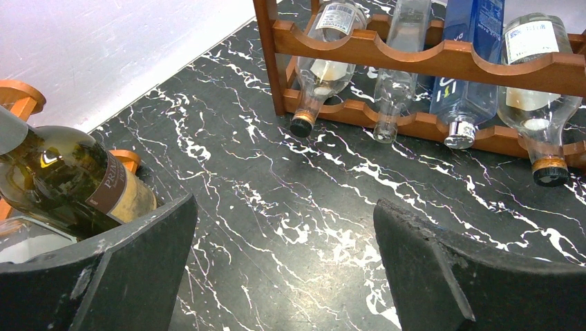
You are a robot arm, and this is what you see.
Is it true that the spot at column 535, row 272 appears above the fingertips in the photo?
nope

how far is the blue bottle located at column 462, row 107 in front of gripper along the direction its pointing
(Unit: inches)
8.5 in

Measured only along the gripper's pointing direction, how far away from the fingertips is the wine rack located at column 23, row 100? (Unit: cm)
17.4 cm

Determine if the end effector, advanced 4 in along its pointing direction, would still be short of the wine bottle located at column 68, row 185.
nope

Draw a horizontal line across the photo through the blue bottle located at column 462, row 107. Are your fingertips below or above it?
below

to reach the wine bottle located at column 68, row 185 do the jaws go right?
nope

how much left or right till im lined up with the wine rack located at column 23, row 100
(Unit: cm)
27.8 cm to the left

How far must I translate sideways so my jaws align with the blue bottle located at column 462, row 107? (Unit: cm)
22.3 cm to the right

